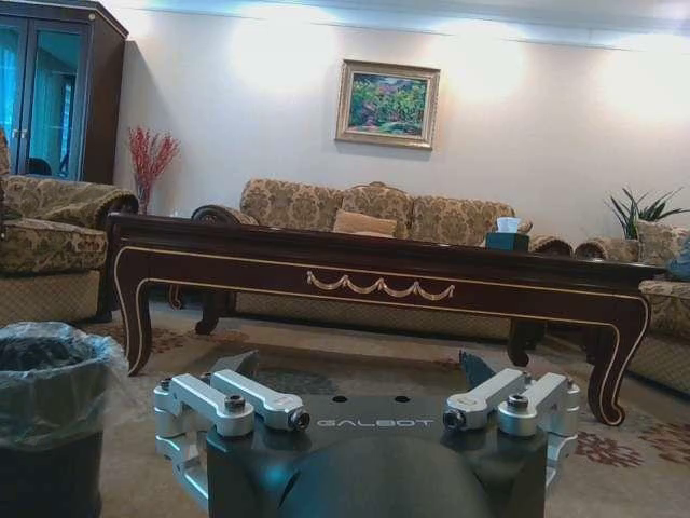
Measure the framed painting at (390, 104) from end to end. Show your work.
Physical span ≈ 77.5 cm
Opposite edges: (340, 99), (435, 109)
Apparent span = √((435 − 340)² + (109 − 99)²) = 96 px
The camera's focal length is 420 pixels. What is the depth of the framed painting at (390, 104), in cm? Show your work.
Depth = focal length × physical span / apparent span = 420 × 77.5 / 96 = 339.1 cm
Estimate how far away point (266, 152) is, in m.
3.445
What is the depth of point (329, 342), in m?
2.139
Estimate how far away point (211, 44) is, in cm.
345.2
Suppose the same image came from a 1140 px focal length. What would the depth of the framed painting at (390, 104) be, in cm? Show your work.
Depth = focal length × physical span / apparent span = 1140 × 77.5 / 96 = 920.3 cm
